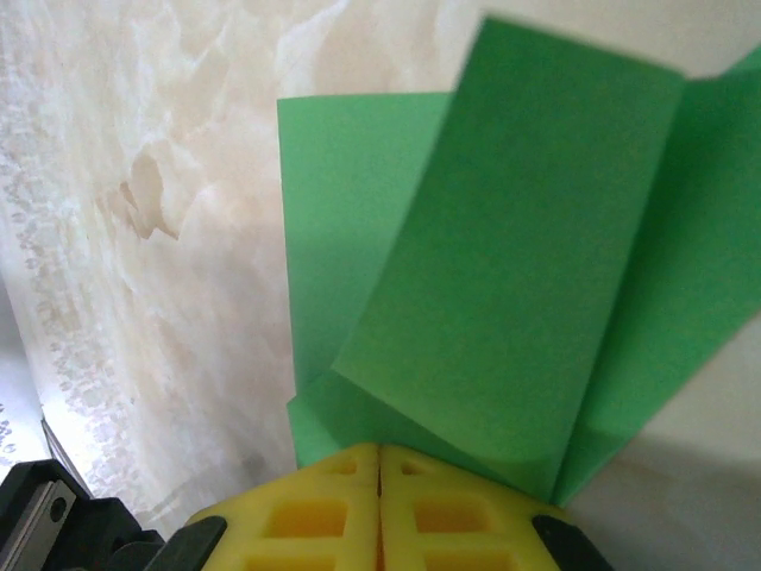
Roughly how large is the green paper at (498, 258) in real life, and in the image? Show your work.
Real span ≈ 5.8 cm
Edges: (439, 436), (571, 41)
Span in the image = sqrt((571 - 439)^2 + (436 - 41)^2) = 416 px
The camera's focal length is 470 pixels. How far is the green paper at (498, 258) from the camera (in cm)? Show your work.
Distance from the camera = focal length * real span / span in the image = 470 * 5.8 / 416 = 6.6 cm
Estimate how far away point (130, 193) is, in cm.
16.2
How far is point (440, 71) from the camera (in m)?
0.063
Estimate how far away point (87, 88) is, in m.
0.168
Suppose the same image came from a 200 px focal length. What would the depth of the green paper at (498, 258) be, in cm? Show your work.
Distance from the camera = focal length * real span / span in the image = 200 * 5.8 / 416 = 2.8 cm
